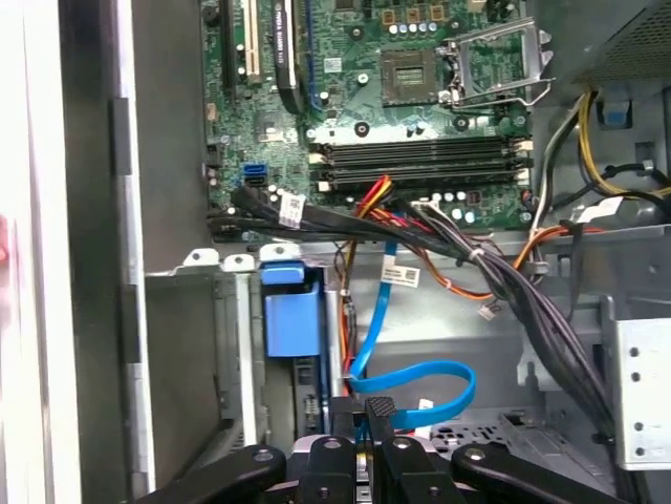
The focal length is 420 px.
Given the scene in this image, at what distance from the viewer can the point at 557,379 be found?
201 mm

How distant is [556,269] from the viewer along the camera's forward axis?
0.266 m

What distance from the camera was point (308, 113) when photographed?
316 mm

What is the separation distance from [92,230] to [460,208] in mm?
240

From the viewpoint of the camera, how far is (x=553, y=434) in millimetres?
294

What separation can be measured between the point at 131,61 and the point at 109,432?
0.149 meters

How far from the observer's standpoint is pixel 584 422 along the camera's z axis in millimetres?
261

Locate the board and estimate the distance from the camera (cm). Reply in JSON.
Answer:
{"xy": [419, 95], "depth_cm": 31.2}

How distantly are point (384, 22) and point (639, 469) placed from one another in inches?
12.17

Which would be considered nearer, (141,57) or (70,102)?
(70,102)

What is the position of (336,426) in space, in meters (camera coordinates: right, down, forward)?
(0.001, 0.057, 0.138)

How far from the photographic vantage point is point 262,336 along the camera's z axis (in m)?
0.180

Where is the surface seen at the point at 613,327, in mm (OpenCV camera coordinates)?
(115, 29, 168)

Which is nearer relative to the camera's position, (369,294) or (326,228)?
(326,228)

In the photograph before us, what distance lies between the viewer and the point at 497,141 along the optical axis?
303 mm

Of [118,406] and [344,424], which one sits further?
[118,406]

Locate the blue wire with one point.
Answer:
(419, 374)

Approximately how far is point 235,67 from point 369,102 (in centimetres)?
10.5

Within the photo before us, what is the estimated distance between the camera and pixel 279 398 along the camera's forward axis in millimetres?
180
